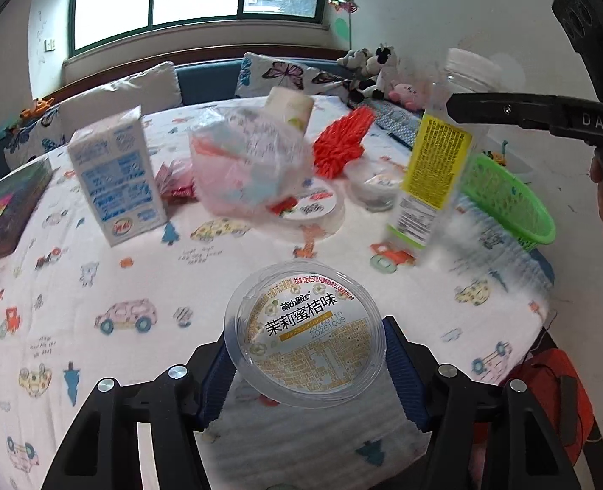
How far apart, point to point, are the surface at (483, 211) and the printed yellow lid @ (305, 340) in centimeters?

31.7

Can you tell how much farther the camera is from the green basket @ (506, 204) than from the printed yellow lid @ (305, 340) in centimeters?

33.6

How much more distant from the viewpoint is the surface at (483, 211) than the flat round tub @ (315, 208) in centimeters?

6.2

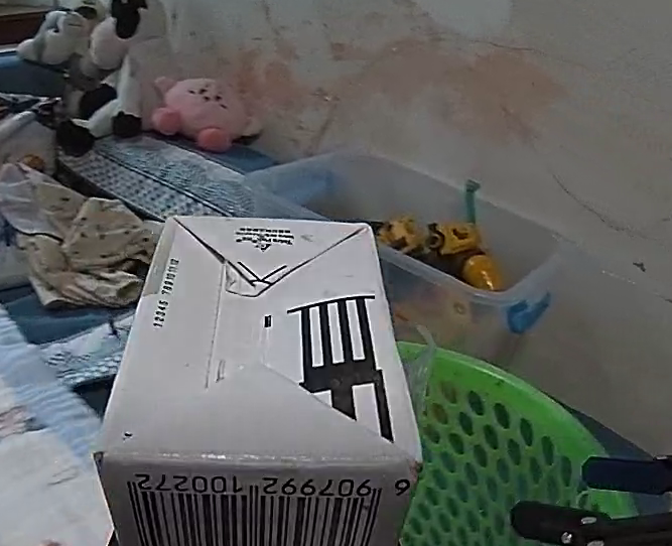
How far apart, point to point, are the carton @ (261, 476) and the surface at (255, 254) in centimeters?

4.8

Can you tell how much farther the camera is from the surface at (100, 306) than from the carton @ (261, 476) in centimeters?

88.6

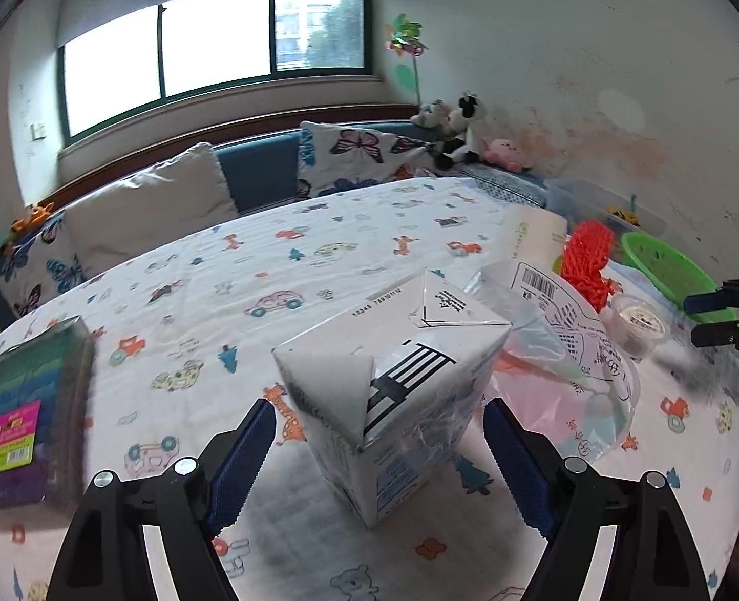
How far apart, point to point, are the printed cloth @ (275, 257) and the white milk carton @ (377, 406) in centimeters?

29.9

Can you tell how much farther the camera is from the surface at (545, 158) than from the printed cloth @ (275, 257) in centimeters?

73.5

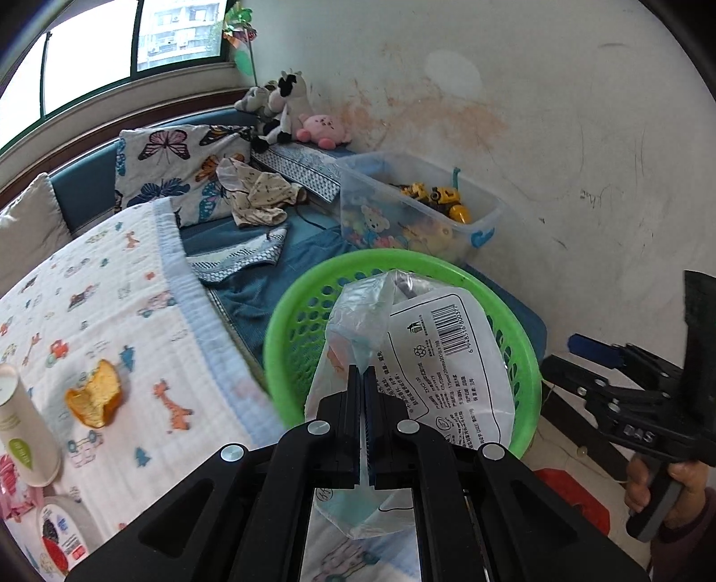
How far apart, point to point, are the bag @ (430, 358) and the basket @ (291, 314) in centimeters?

15.0

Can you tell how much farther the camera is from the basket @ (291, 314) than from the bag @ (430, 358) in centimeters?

11.6

